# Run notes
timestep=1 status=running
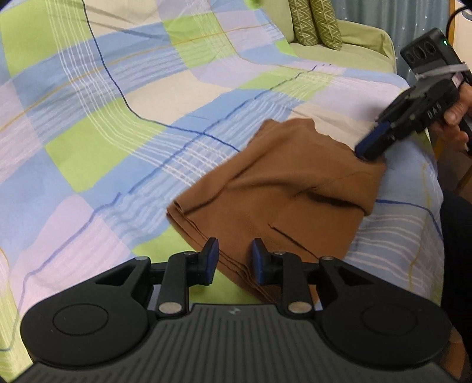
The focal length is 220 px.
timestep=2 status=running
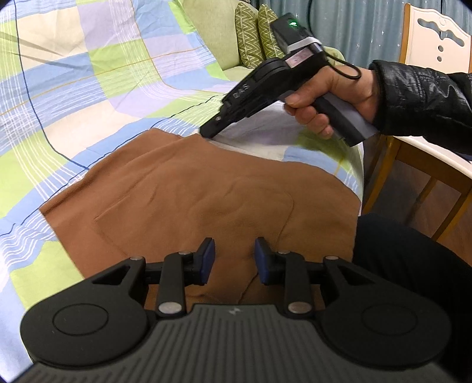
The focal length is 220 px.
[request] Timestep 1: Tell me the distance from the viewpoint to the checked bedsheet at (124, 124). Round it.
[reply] The depth is 33 cm.
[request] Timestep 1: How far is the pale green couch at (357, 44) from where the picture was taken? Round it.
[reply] I'd estimate 101 cm.
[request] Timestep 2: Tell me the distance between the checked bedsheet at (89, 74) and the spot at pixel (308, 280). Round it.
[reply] Looks like 56 cm.
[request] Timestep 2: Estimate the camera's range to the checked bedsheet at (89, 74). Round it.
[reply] 36 cm or so.
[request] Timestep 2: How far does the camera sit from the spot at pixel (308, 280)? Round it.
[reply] The camera is 7 cm from the spot at pixel (308, 280).
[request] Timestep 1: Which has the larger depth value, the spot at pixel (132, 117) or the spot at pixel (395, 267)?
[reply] I think the spot at pixel (132, 117).
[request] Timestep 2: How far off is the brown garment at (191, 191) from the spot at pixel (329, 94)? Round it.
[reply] About 20 cm apart.
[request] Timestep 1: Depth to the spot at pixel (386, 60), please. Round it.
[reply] Somewhere near 86 cm.
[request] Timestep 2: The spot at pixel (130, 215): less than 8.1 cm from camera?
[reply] Nope.
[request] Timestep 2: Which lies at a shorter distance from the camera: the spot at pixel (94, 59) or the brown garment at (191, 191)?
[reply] The brown garment at (191, 191) is the nearer one.
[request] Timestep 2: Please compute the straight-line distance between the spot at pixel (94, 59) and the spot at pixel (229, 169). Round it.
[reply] Best guess: 45 cm.
